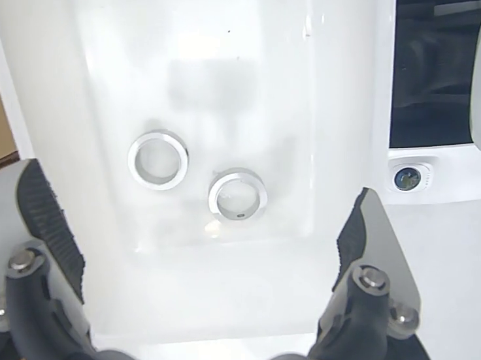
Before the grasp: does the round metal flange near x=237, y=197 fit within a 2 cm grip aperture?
no

